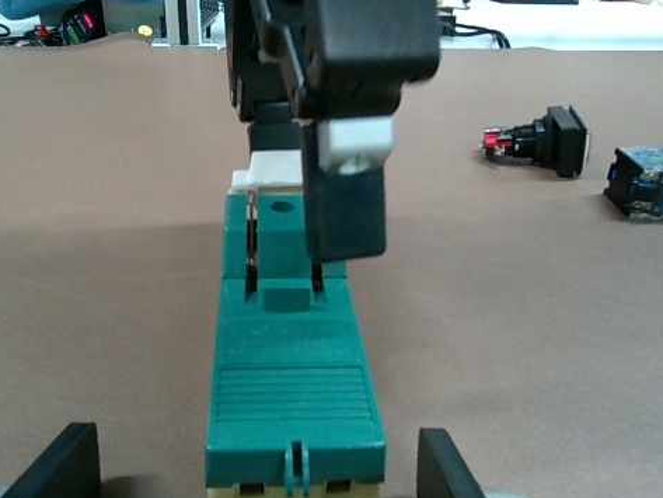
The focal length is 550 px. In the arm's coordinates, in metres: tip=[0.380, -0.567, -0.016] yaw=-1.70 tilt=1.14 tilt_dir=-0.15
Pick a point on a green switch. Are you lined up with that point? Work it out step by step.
Green switch: pixel (290, 386)
Going straight down, the gripper lands at: (257, 458)
Error right in the picture ≈ 0.010 m
Error up in the picture ≈ -0.006 m, ignoring height (the point only appears above the landing spot because of the viewpoint)
Picture right, in the arm's axes = (cos(yaw), sin(yaw)) = (cos(-1.70), sin(-1.70)) = (-0.129, -0.992)
Picture up, in the arm's axes = (-sin(yaw), cos(yaw)) = (0.992, -0.129)
Move = error right * picture right + error up * picture up = 0.010 * (-0.129, -0.992) + (-0.006) * (0.992, -0.129) = (-0.007, -0.009) m
Target = tip + move = (0.380, -0.567) + (-0.007, -0.009) = (0.373, -0.576) m
Length of the move = sqrt((-0.007)^2 + (-0.009)^2) = 0.011 m
Lined up (within 0.02 m)? 0.011 < 0.02, so yes
